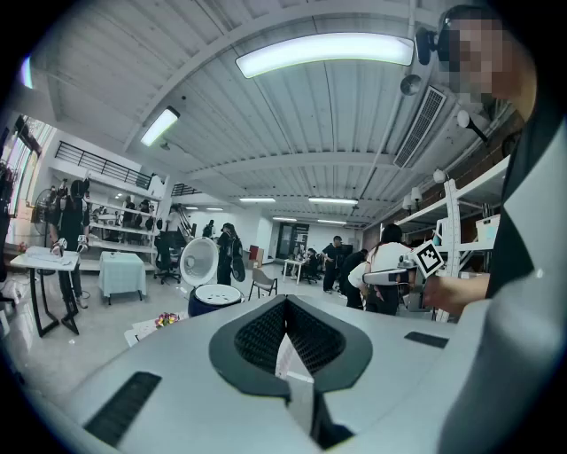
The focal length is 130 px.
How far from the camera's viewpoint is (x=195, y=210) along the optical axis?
5.22 meters

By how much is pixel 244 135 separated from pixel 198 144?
1044mm

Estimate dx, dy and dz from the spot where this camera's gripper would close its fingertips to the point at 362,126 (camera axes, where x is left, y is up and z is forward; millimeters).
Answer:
(-1040, 1412, 1237)

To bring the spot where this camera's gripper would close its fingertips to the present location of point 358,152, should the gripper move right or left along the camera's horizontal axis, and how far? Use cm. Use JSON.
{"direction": "right", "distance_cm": 123.7}

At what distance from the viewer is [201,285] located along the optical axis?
0.63 metres

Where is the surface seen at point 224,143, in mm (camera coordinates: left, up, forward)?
(1071, 1605, 2118)

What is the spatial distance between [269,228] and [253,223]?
749 millimetres

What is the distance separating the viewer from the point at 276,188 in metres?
3.98

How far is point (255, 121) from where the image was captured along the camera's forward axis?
5.212ft

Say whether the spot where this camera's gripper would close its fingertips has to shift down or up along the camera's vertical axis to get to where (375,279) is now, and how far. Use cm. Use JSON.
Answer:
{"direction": "down", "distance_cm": 6.3}

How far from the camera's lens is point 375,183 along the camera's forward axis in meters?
2.66

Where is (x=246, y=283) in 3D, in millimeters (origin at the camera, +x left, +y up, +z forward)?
(1015, -1509, 3591)

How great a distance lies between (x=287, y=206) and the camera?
5.10 meters

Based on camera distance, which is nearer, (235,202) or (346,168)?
(346,168)

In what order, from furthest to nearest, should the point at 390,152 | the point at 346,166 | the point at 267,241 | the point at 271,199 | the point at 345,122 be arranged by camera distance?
the point at 267,241
the point at 271,199
the point at 346,166
the point at 390,152
the point at 345,122

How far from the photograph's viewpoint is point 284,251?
212.87 inches

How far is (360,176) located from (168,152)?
436.7 cm

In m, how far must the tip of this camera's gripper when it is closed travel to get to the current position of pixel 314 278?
5.43

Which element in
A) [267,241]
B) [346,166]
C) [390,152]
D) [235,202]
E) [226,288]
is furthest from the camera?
[267,241]

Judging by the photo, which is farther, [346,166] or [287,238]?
[287,238]

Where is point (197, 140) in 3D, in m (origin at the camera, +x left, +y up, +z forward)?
(1.613, 1.692, 2.010)

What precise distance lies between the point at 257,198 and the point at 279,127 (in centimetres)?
241.1

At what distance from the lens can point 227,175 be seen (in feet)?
10.80

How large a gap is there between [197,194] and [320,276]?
235.50 inches

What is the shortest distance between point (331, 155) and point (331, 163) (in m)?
0.14

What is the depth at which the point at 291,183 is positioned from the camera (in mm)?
3504

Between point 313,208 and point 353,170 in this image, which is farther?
point 313,208
